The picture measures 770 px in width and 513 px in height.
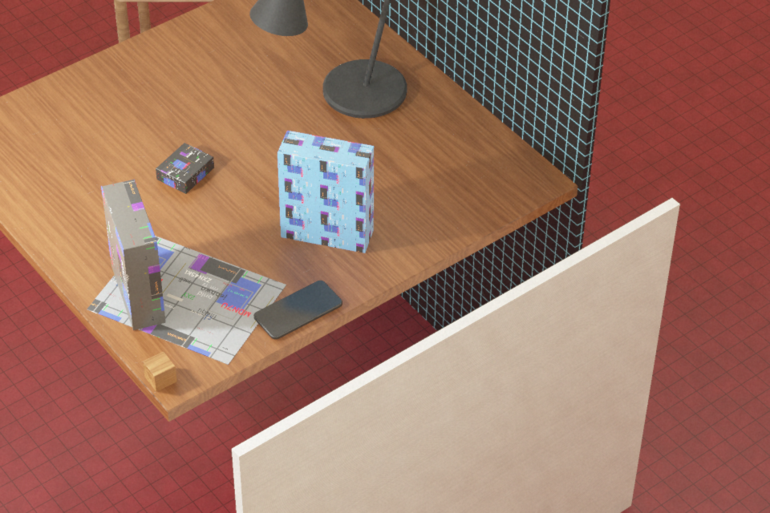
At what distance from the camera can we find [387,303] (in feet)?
14.960

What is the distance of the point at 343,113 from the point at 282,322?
22.04 inches

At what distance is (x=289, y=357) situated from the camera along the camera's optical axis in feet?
14.574

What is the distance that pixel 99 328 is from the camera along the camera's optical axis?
3480mm

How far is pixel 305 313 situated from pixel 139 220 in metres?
0.344

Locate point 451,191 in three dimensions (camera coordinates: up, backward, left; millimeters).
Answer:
(121, -3726, -124)

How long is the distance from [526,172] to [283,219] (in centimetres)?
48.9

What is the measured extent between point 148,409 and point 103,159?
0.760 m

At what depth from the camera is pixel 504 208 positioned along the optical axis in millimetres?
3697

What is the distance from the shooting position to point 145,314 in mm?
3456

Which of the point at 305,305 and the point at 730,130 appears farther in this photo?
the point at 730,130

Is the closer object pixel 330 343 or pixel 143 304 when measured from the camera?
pixel 143 304

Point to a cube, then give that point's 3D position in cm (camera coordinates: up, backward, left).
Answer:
[160,371], at (-19.5, -335.8, 38.0)

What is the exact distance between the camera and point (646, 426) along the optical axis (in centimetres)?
431.5

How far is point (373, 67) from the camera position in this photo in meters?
3.879

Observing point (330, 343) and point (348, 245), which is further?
point (330, 343)

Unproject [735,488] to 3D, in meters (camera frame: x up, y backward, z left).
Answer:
(-0.491, -4.199, -0.742)

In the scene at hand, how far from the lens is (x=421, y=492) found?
356.4 centimetres
